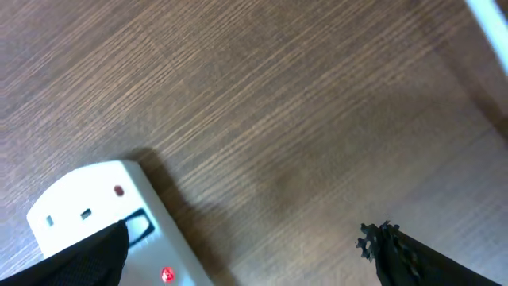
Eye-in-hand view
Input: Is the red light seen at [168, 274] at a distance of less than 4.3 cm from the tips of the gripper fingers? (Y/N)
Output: N
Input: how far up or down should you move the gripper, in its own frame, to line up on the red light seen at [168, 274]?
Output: 4.9 cm down
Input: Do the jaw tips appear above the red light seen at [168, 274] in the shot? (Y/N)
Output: Y
